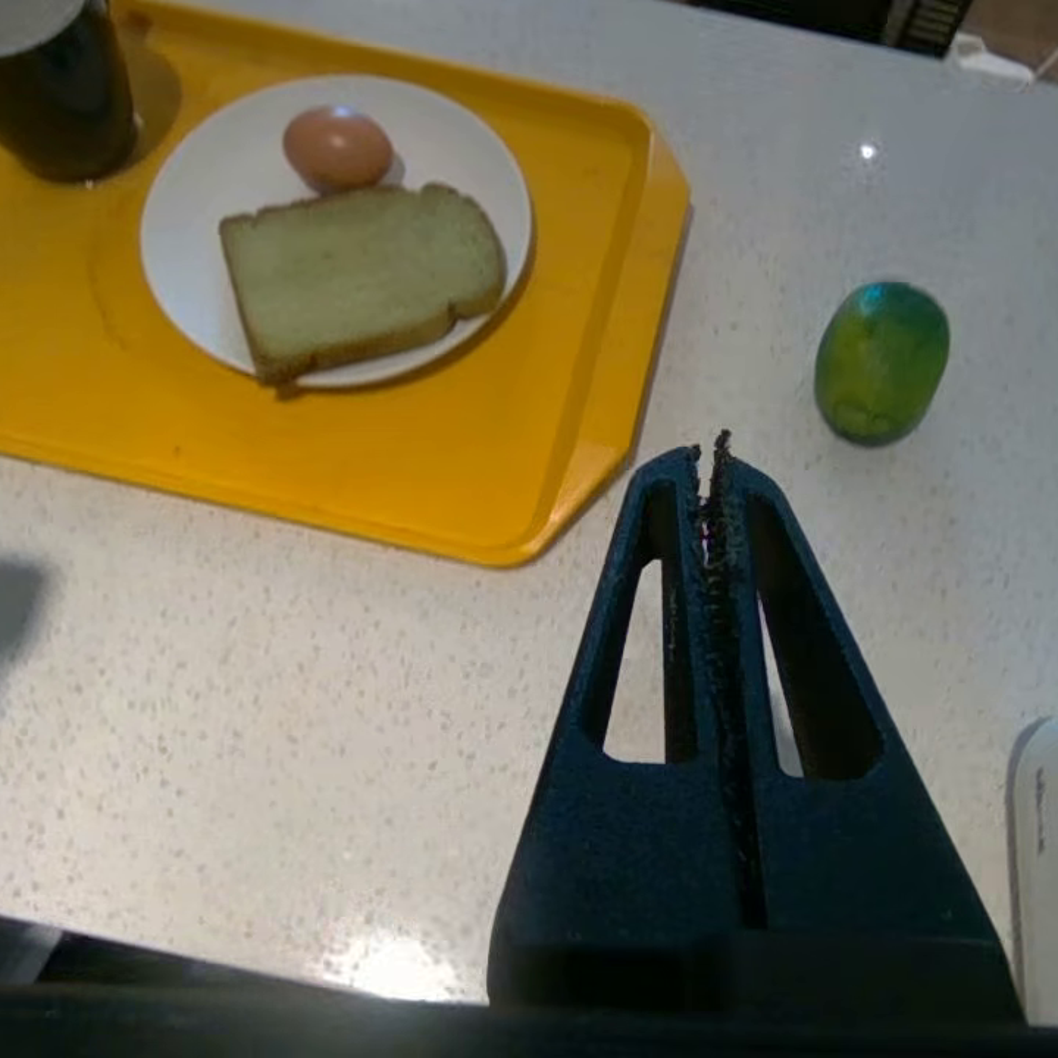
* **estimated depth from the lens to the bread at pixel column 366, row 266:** 48.4 cm
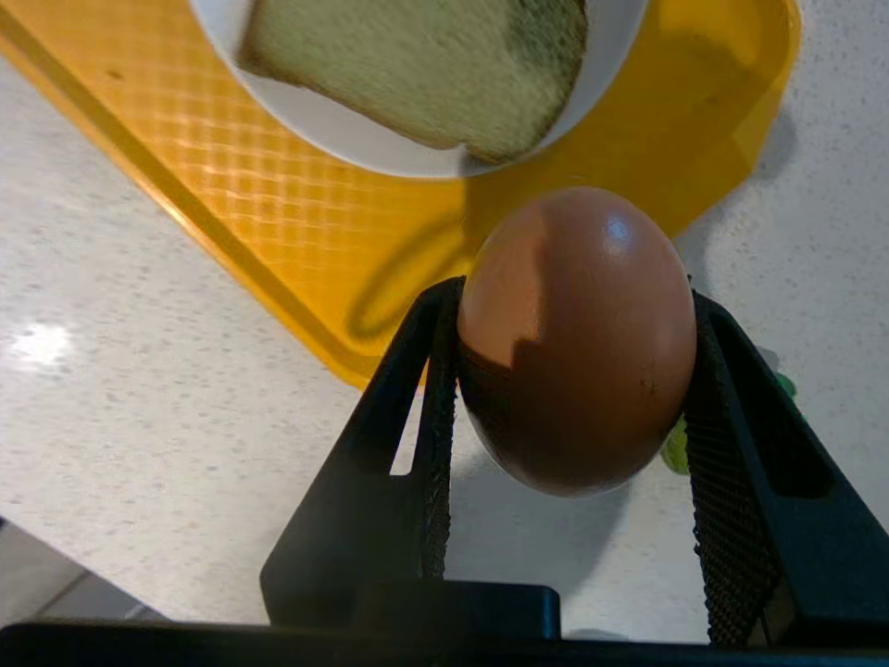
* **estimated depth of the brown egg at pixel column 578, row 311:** 8.8 cm
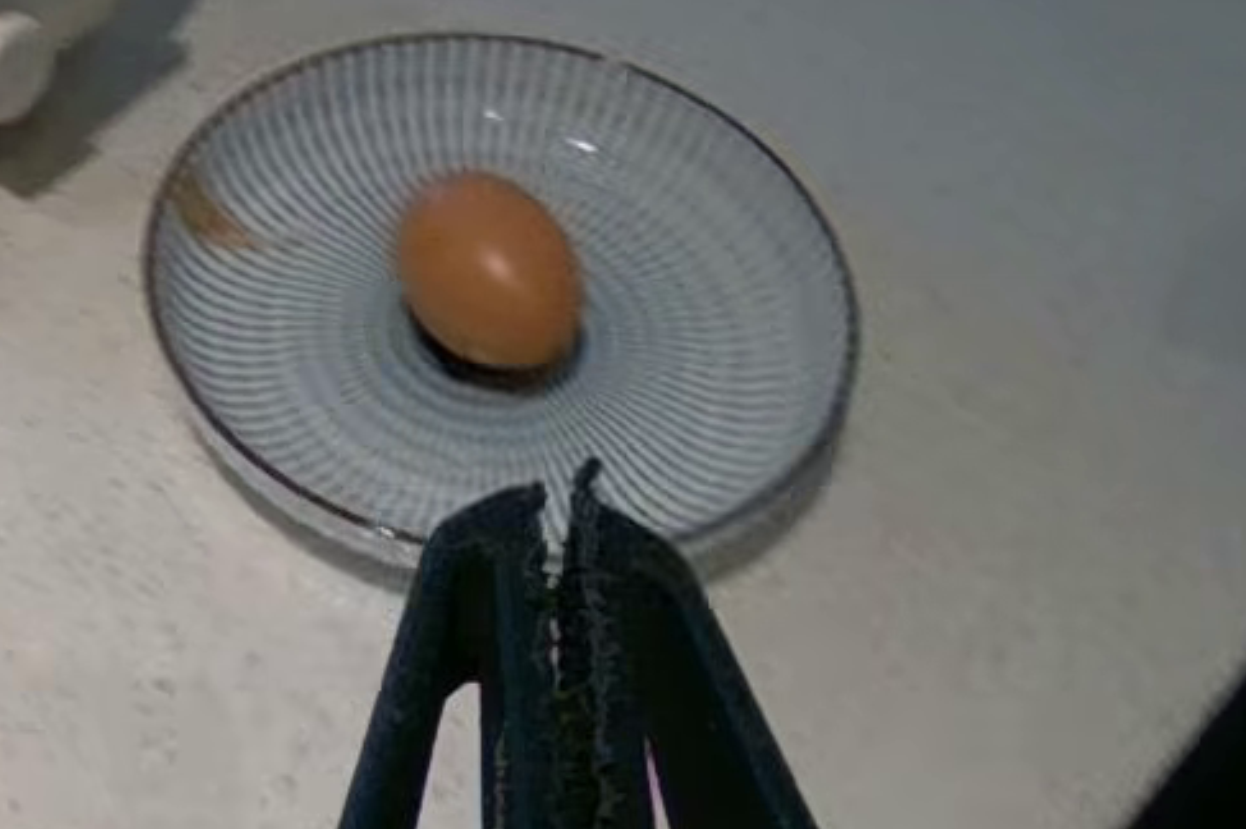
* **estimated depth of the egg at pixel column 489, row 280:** 39.0 cm
